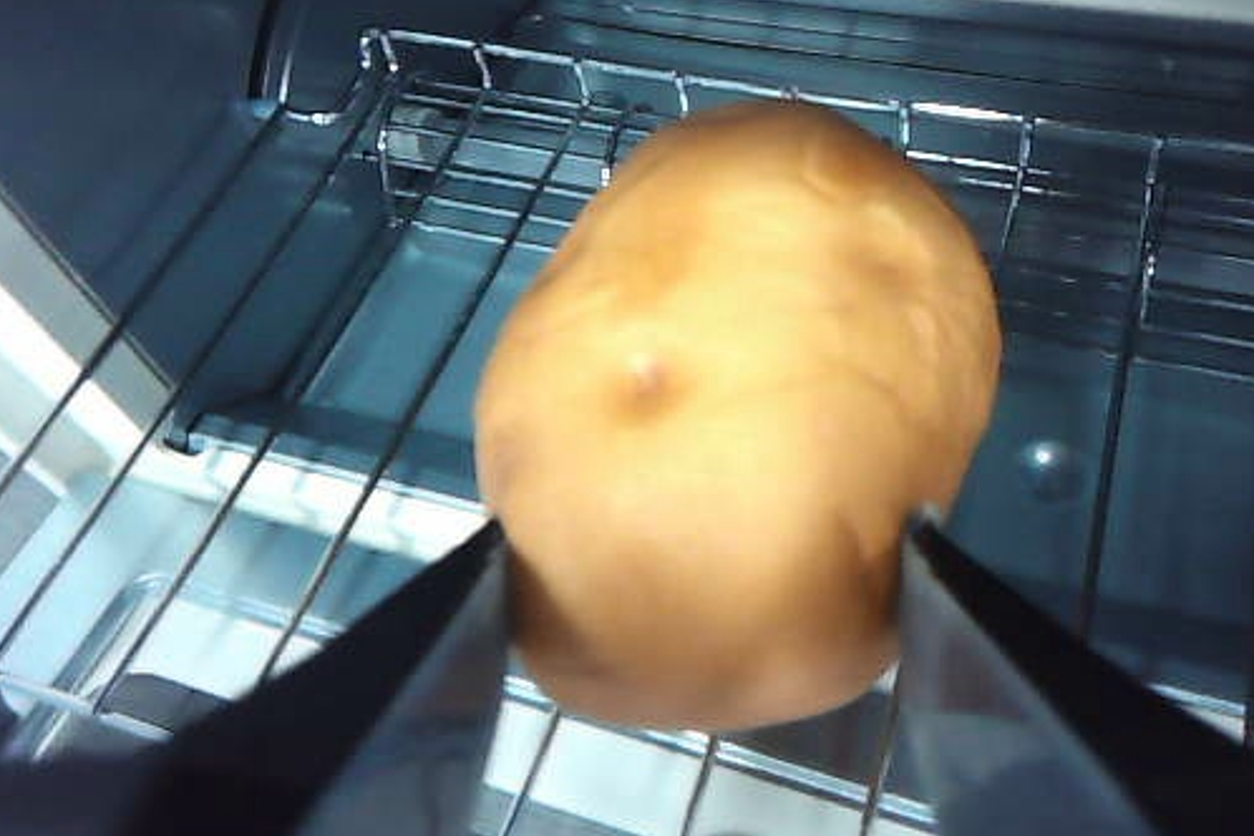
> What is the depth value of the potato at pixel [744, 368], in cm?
11.7
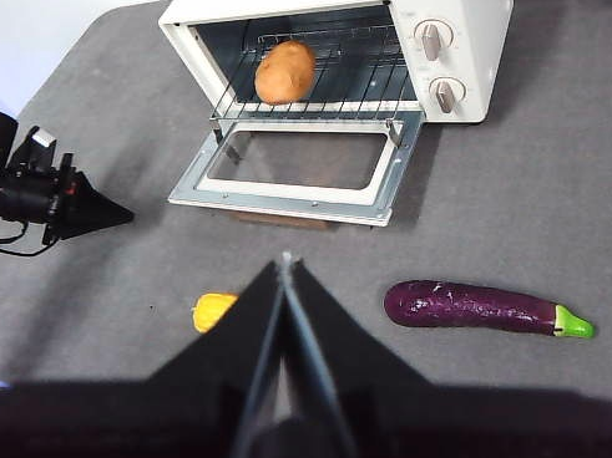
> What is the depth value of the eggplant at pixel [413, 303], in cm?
50.3
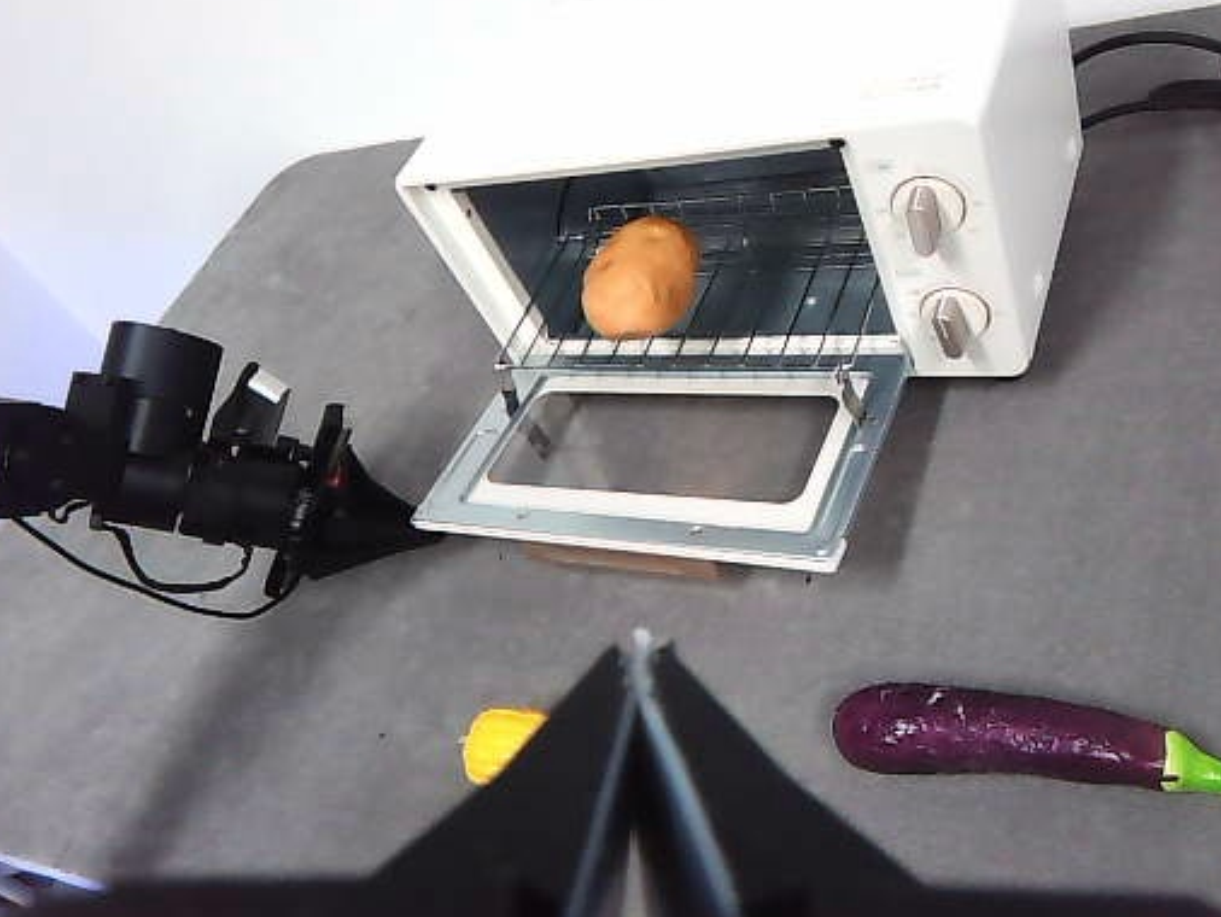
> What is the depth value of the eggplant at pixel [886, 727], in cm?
50.3
